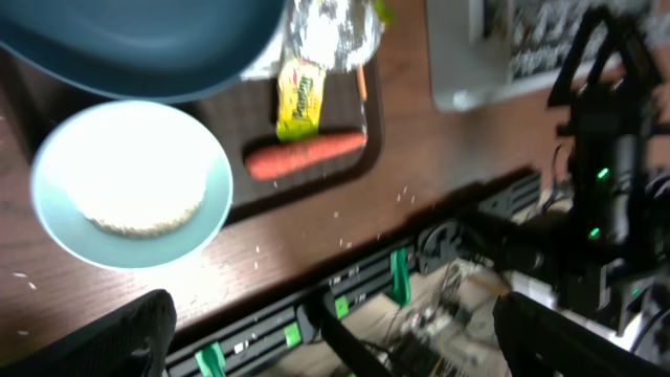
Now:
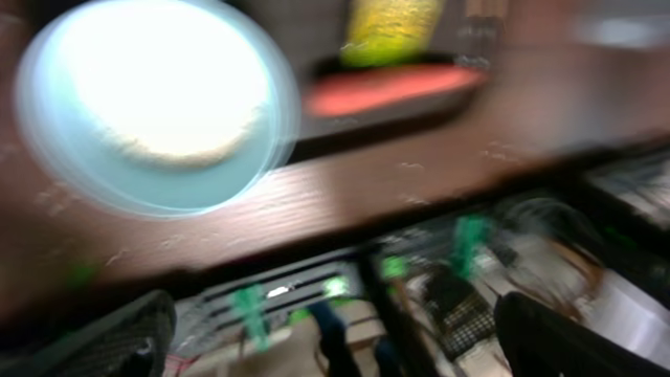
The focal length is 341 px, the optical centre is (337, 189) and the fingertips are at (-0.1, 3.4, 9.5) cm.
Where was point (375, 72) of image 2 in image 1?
[293, 144]
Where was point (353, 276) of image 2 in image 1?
[306, 321]
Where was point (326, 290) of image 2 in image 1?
[288, 338]
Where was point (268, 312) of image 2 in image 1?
[230, 373]
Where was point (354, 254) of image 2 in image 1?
[305, 298]
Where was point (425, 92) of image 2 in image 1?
[330, 155]
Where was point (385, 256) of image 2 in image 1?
[334, 297]
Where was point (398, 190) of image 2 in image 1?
[331, 237]
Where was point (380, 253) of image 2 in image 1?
[330, 294]
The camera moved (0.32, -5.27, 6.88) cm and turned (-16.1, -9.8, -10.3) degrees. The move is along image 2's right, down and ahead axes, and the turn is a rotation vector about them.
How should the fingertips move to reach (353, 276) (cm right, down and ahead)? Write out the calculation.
Same point in image 1: (306, 321)
Lens distortion: small
Corrected for the turn = (306, 321) rotated by (16.1, 9.8, 10.3) degrees = (351, 217)
Parallax in y = 217 - 276 = -59 px
Pixels from centre = 217 - 189 = 28 px
Depth = (focal length * move down - pixels from centre * move ahead) / parallax = (341 * (-5.27) - 28 * 6.88) / (-59) = (-1797.07 - 192.64) / (-59) = -1989.71 / (-59) = 33.7 cm
Right of the camera = (x - centre x) * depth / focal length = (353 - 337) * 33.7 / 341 = 1.6 cm
Down from the camera = (y - centre y) * depth / focal length = (276 - 189) * 33.7 / 341 = 8.6 cm
Offset = (right, down, depth) - fingertips = (1.6, 8.6, 33.7) - (-0.1, 3.4, 9.5) = (1.7, 5.2, 24.2) cm
If I closed now, would that point be between the fingertips? no
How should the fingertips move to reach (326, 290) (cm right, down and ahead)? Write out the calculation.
Same point in image 1: (288, 338)
Lens distortion: small
Corrected for the turn = (288, 338) rotated by (16.1, 9.8, 10.3) degrees = (333, 228)
Parallax in y = 228 - 290 = -62 px
Pixels from centre = 228 - 189 = 39 px
Depth = (focal length * move down - pixels from centre * move ahead) / parallax = (341 * (-5.27) - 39 * 6.88) / (-62) = (-1797.07 - 268.32) / (-62) = -2065.39 / (-62) = 33.3 cm
Right of the camera = (x - centre x) * depth / focal length = (326 - 337) * 33.3 / 341 = -1.1 cm
Down from the camera = (y - centre y) * depth / focal length = (290 - 189) * 33.3 / 341 = 9.9 cm
Offset = (right, down, depth) - fingertips = (-1.1, 9.9, 33.3) - (-0.1, 3.4, 9.5) = (-1.0, 6.5, 23.8) cm
If I closed now, would that point be between the fingertips? no
